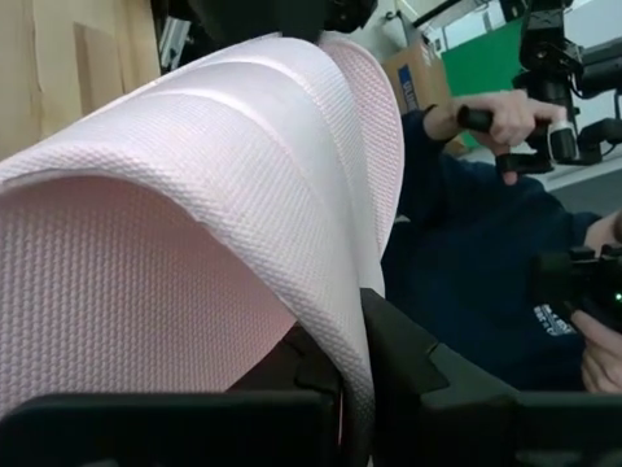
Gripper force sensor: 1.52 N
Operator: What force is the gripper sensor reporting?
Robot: 1.52 N
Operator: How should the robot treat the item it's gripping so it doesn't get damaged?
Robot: Grip it gently and avoid creasing it
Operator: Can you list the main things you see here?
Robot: A pale folded sheet, black gripper, person, handheld controls, cardboard box, wooden surface, green panel
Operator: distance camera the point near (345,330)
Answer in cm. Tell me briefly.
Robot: Its depth is about 7.4 cm.
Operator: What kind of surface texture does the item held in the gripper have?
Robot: It has a fine, bumpy, woven-looking texture all over.
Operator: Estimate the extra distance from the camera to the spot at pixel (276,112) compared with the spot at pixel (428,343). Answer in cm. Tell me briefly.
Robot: About 2.4 cm further away.
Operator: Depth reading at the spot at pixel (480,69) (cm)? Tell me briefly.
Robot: The camera is 323.9 cm from the spot at pixel (480,69).
